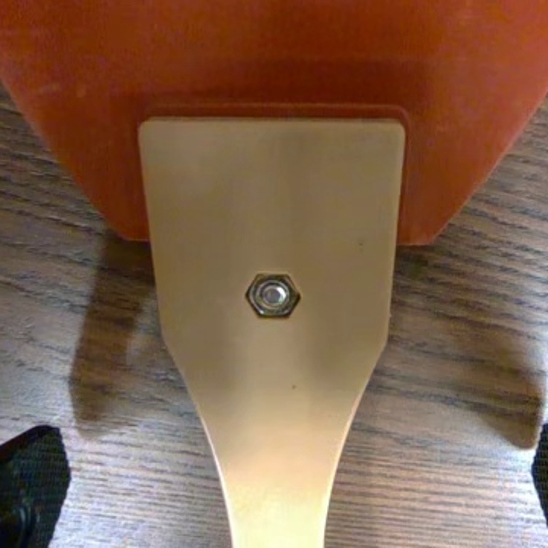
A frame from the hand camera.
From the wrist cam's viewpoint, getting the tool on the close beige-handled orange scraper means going up.
